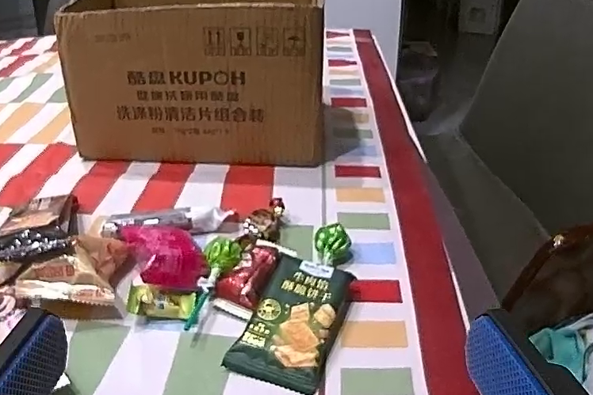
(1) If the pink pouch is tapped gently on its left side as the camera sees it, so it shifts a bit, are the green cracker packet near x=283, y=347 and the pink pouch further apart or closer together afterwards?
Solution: Closer together
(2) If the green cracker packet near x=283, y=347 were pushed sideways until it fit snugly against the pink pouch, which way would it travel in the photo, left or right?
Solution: Left
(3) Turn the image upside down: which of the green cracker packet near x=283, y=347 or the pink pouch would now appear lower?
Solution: The pink pouch
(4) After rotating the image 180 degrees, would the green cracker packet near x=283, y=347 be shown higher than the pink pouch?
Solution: Yes
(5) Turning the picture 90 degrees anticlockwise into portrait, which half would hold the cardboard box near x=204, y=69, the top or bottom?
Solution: Bottom
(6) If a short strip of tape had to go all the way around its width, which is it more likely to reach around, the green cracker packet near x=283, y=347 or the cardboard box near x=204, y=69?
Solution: The green cracker packet
